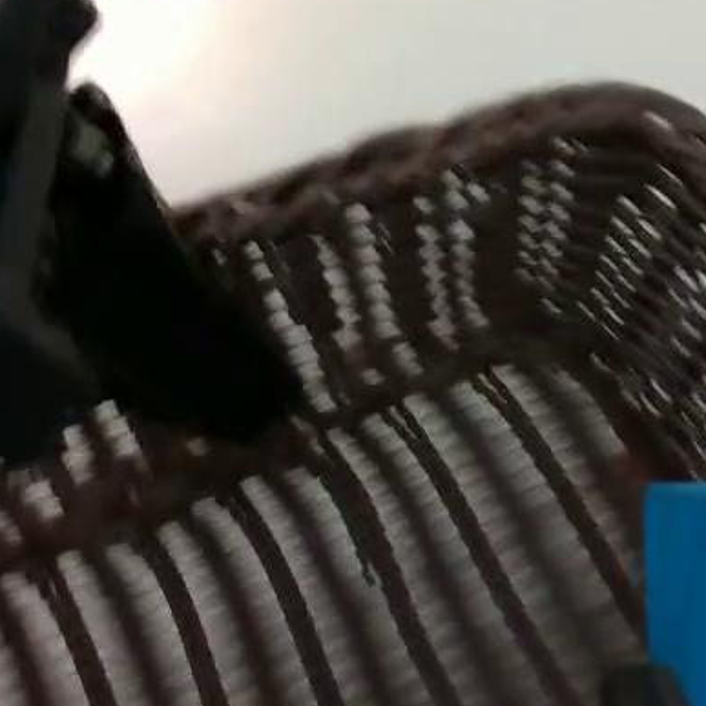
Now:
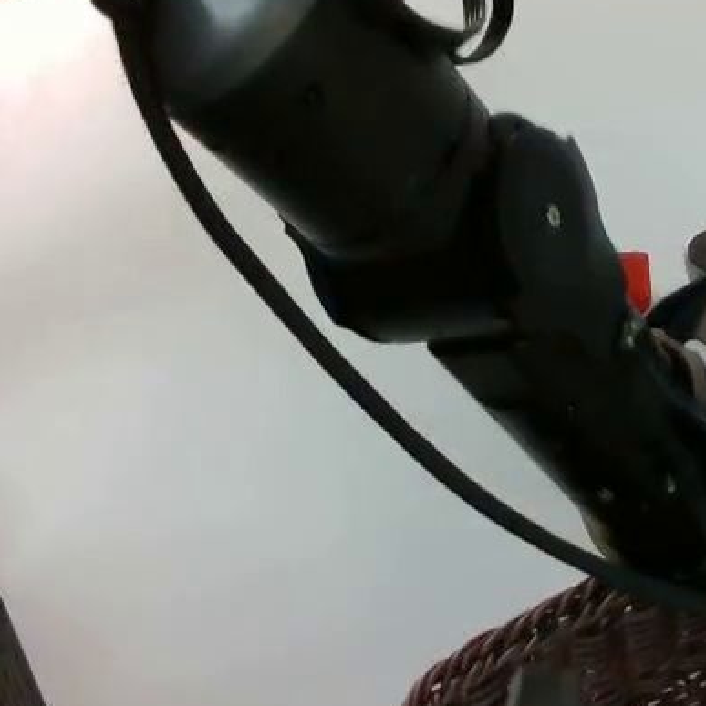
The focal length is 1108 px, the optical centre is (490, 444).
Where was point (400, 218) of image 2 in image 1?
moved
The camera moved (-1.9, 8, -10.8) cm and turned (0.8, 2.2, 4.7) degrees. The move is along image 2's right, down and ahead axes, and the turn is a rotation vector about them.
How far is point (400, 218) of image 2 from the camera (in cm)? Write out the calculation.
Same point in image 1: it moved, so can't triangulate
Estimated depth ≈ 27.5 cm
